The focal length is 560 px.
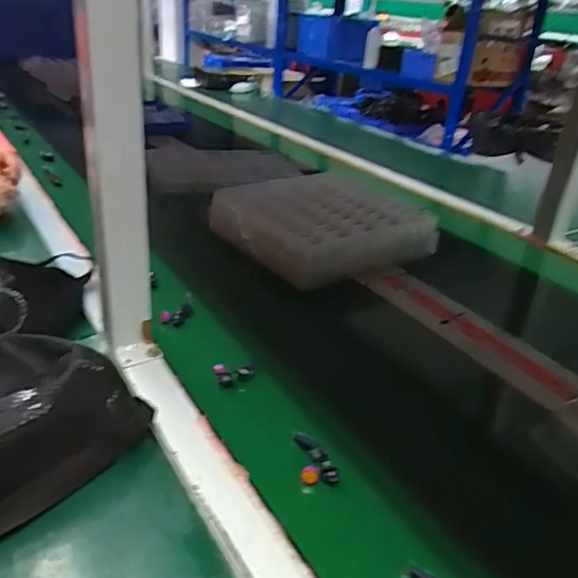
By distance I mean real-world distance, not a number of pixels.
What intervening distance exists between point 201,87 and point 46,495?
6.994ft

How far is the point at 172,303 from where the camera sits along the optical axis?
2.201 feet

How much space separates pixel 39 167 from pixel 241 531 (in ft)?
3.413

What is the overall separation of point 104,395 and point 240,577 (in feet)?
0.561

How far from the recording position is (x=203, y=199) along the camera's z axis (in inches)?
40.98

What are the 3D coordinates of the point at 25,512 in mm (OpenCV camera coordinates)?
(-185, 157, 393)

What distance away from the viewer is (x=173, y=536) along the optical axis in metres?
0.389

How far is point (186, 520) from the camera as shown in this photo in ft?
1.319

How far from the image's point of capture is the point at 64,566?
0.359m

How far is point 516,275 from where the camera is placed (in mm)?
1007

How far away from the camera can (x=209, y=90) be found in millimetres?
2269

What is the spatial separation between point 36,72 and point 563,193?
2006 mm

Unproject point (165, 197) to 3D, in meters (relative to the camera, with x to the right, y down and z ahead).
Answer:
(-0.234, -0.173, 1.059)

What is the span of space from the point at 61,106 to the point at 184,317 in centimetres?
153.5

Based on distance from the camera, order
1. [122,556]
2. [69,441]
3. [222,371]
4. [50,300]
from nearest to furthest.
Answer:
[122,556]
[69,441]
[222,371]
[50,300]

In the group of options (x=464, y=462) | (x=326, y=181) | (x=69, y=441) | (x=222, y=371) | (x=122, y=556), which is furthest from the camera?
(x=326, y=181)

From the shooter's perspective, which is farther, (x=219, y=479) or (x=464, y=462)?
(x=464, y=462)

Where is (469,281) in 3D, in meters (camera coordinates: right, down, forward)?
(0.336, -0.014, 1.044)

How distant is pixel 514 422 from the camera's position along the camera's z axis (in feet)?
2.637

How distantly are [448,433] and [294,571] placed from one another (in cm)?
52.9

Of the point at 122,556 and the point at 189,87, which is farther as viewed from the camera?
the point at 189,87

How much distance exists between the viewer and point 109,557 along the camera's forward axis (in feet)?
1.212

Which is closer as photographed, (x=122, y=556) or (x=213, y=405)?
(x=122, y=556)
